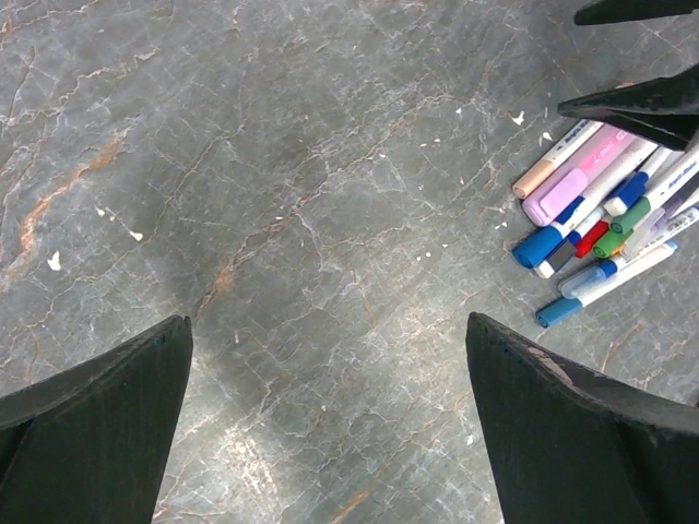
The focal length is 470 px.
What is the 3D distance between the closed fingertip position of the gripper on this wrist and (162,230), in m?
0.171

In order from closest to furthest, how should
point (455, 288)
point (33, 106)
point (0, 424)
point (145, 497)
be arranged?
point (0, 424)
point (145, 497)
point (33, 106)
point (455, 288)

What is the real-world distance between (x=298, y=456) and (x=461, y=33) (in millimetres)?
303

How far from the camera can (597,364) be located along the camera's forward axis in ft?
1.153

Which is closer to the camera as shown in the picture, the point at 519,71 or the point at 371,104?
the point at 371,104

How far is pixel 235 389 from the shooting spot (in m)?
0.289

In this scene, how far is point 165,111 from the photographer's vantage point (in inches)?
10.99

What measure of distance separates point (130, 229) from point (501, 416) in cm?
23.7

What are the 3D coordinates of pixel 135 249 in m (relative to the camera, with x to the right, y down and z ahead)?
(-0.127, -0.007, 0.275)

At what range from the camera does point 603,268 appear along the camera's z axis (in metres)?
0.338

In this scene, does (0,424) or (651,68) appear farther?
(651,68)

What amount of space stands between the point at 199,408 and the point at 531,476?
229 millimetres

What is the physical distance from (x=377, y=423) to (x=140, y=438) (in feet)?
0.738

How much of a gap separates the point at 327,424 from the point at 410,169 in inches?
6.90

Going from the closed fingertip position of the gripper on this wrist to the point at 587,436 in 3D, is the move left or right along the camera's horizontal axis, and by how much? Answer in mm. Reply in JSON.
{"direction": "right", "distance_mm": 47}

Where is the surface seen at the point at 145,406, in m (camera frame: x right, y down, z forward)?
(-0.048, 0.034, 0.110)

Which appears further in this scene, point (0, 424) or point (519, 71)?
point (519, 71)

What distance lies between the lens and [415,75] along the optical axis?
317 millimetres

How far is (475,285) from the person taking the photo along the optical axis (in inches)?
12.91

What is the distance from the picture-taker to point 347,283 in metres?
0.306

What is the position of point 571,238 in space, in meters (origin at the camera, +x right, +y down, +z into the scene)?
(0.156, -0.016, 0.336)

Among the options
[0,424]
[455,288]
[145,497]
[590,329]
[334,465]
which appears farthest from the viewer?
[590,329]

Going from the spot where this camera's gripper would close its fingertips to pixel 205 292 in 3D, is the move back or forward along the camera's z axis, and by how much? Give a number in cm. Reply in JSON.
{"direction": "forward", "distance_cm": 13.6}

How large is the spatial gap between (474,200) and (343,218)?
0.094 metres

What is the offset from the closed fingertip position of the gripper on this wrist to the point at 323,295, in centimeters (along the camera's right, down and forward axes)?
(-0.9, 0.2, 15.3)

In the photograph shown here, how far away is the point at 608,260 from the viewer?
34.2 centimetres

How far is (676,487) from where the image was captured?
5.9 centimetres
